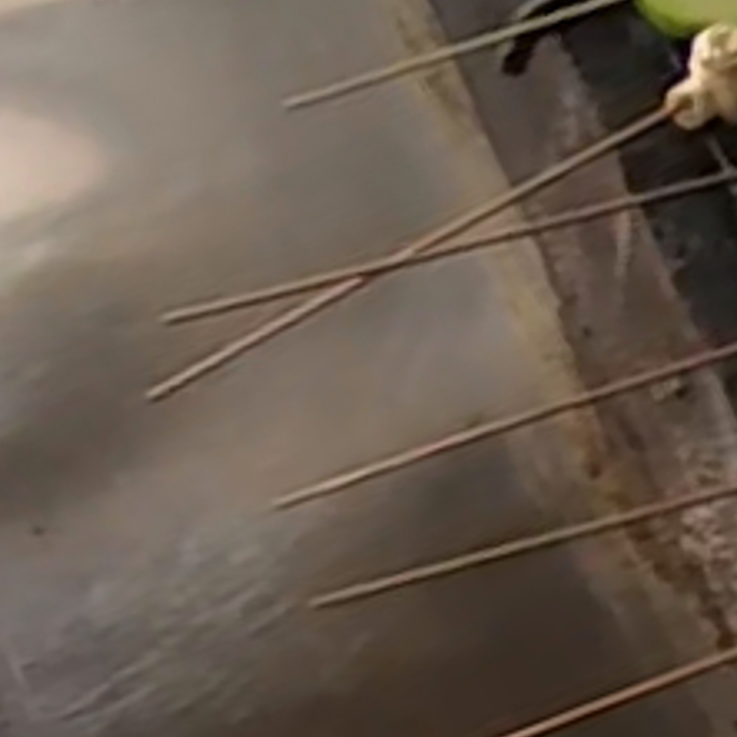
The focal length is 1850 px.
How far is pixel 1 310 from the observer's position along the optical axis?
65.0 cm

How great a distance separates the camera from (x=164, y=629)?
60.7 centimetres

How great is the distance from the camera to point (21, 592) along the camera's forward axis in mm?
609

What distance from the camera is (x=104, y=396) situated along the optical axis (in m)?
0.64

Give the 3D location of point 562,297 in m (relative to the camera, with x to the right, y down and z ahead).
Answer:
(0.067, -0.025, 0.643)

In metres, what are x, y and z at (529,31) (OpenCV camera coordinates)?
(0.045, -0.093, 0.525)

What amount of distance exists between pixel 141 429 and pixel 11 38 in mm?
189

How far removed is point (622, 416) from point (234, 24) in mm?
217

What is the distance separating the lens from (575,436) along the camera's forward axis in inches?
24.84

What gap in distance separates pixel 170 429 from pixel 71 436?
33 mm

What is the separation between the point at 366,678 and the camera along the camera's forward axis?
59.9cm

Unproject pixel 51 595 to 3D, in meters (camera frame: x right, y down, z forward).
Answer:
(-0.103, 0.074, 0.609)

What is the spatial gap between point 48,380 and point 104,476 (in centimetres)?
4.0

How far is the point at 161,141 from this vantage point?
70.4cm

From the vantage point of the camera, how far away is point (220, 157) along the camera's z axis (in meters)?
0.67

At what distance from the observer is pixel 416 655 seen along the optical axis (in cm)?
60.0
